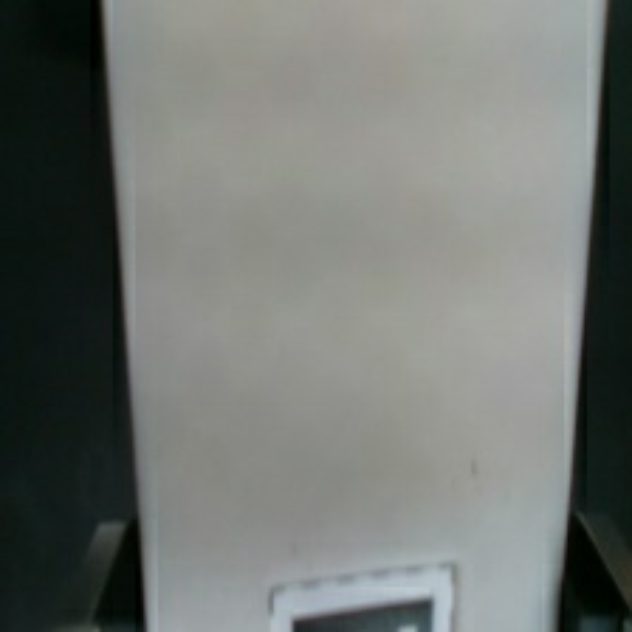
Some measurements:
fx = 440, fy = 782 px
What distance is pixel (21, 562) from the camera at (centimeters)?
21.6 centimeters
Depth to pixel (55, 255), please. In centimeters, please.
20.0 centimeters
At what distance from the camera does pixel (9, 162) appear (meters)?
0.192 meters
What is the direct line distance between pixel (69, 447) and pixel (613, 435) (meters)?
0.300 meters
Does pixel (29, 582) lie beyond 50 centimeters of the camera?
no
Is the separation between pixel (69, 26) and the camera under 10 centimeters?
no
